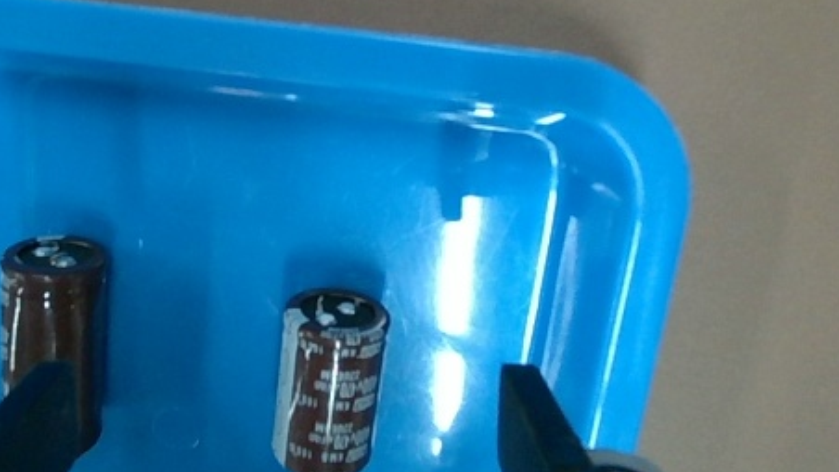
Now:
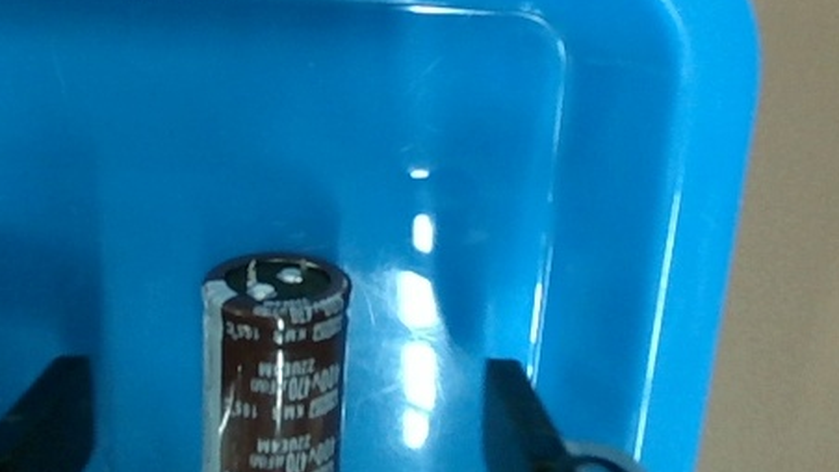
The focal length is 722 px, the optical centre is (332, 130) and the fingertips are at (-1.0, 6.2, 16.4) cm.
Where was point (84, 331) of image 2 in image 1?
[196, 334]
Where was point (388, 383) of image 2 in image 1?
[412, 392]
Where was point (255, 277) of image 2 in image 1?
[322, 308]
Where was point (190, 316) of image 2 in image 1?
[273, 331]
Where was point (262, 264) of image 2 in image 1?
[327, 298]
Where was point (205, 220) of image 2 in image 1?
[287, 260]
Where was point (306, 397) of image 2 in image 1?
[352, 396]
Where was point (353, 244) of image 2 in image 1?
[393, 286]
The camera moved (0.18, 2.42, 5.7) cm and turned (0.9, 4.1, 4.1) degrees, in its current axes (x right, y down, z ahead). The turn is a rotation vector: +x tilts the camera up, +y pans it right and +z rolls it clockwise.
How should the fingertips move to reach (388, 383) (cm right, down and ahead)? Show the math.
Match in image 1: (412, 392)
Lens distortion: small, but there's too little parallax to triangulate reliably
Depth by eye ≈ 16.8 cm
Right of the camera = (x − centre x) × depth ÷ focal length = (388 − 332) × 16.8 ÷ 722 = 1.3 cm
Down from the camera = (y − centre y) × depth ÷ focal length = (383 − 130) × 16.8 ÷ 722 = 5.9 cm
From the fingertips = (right, down, depth) − fingertips = (1.3, 5.9, 16.8) − (-1.0, 6.2, 16.4) = (2.3, -0.3, 0.4) cm
Between the fingers? maybe
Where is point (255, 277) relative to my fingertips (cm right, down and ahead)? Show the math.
Match in image 1: (322, 308)
Lens distortion: small
Corrected for the turn = (322, 308) rotated by (-0.9, -4.1, -4.1) degrees = (283, 323)
Disparity in y = 323 − 277 = 46 px
Pixels from centre = 323 − 130 = 193 px
Depth = (focal length × move down − pixels from centre × move ahead) ÷ disparity = (722 × 2.42 − 193 × 5.7) ÷ 46 = (1747.24 − 1100.1) ÷ 46 = 647.14 ÷ 46 = 14.1 cm
Right of the camera = (x − centre x) × depth ÷ focal length = (255 − 332) × 14.1 ÷ 722 = -1.5 cm
Down from the camera = (y − centre y) × depth ÷ focal length = (277 − 130) × 14.1 ÷ 722 = 2.9 cm
From the fingertips = (right, down, depth) − fingertips = (-1.5, 2.9, 14.1) − (-1.0, 6.2, 16.4) = (-0.5, -3.3, -2.3) cm
Between the fingers? no
